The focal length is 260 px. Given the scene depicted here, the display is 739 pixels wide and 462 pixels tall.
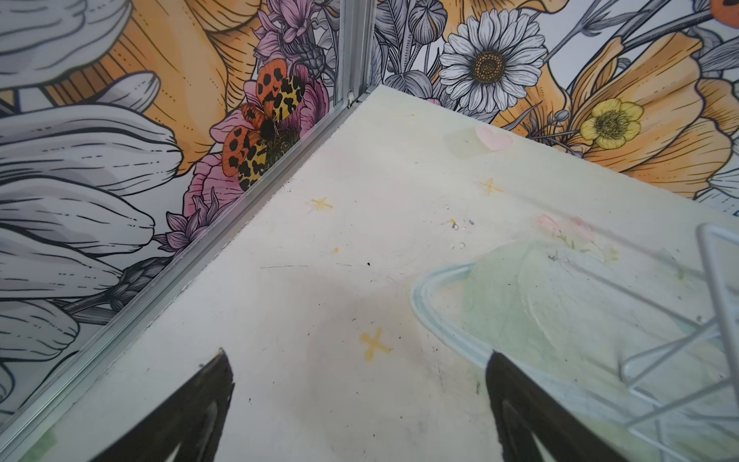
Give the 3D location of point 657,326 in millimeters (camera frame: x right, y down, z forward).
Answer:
(259, 85, 225)

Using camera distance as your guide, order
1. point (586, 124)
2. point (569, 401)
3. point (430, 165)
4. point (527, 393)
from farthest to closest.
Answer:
1. point (586, 124)
2. point (430, 165)
3. point (569, 401)
4. point (527, 393)

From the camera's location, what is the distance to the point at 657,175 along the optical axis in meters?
0.342

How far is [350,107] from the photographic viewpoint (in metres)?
0.404

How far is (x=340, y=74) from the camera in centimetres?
41.4

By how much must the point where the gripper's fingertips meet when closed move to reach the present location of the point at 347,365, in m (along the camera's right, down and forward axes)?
(-0.009, 0.046, 0.094)

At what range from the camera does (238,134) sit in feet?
0.916

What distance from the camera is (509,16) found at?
31.1 centimetres

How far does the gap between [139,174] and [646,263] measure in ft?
1.559

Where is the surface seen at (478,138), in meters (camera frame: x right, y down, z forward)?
(0.163, -0.109, 0.358)

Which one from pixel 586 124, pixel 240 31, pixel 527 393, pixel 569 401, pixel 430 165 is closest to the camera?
pixel 527 393

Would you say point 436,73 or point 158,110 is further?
point 436,73

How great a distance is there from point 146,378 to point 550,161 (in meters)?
0.462

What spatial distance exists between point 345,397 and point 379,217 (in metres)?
0.150

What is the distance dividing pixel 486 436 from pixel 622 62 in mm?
386

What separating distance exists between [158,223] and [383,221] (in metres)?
0.209

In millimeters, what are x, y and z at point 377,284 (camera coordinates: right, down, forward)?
(15, 50, 224)

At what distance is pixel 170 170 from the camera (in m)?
0.228

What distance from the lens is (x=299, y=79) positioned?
1.101 feet

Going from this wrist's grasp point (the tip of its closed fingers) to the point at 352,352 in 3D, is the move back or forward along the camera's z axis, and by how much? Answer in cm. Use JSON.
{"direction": "forward", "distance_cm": 9.8}

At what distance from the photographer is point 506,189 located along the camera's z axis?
30.6 centimetres

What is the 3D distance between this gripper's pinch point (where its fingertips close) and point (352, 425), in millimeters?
104

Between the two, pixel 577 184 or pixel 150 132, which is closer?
pixel 150 132

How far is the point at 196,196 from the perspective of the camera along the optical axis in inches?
10.35

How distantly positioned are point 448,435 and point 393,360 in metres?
0.053

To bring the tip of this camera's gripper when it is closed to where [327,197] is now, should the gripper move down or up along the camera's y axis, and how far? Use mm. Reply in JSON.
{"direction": "up", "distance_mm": 75}

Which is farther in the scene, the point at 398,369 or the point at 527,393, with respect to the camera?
the point at 398,369
